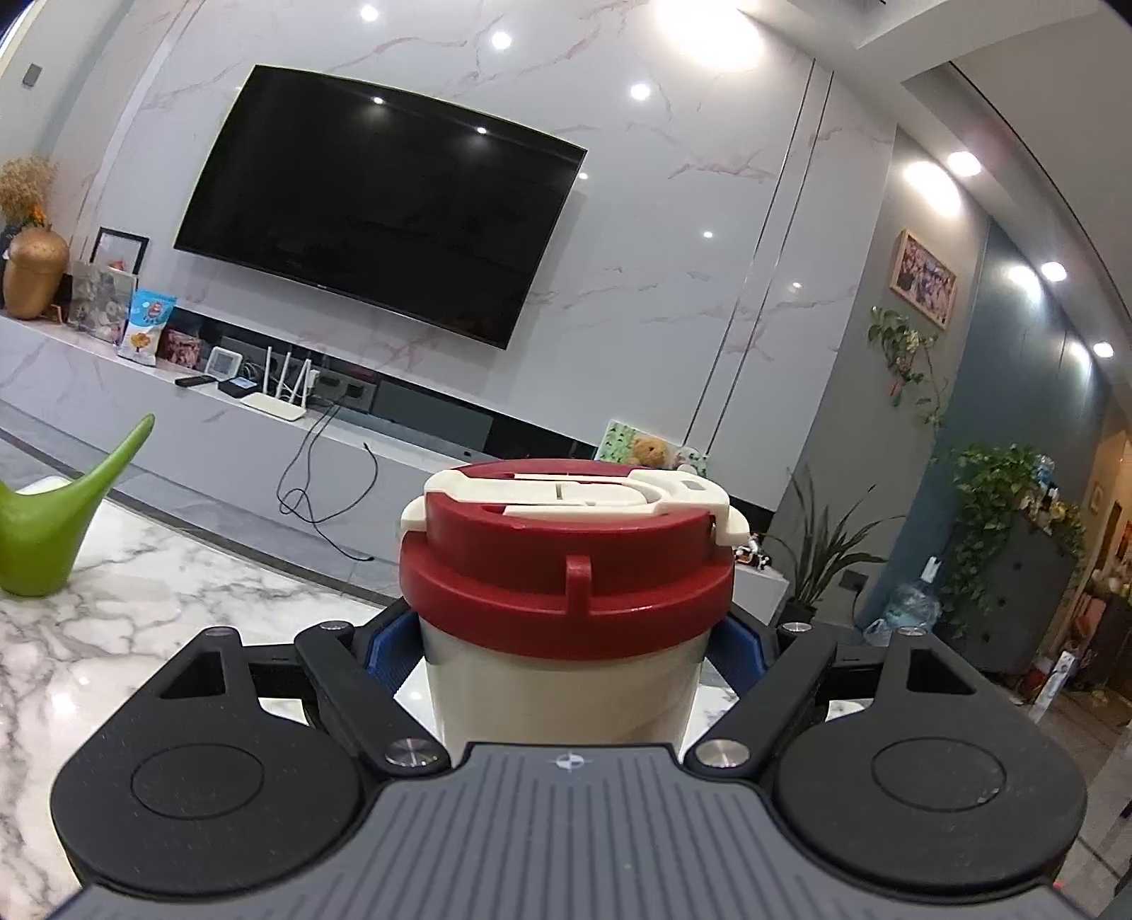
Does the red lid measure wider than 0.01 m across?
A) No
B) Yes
B)
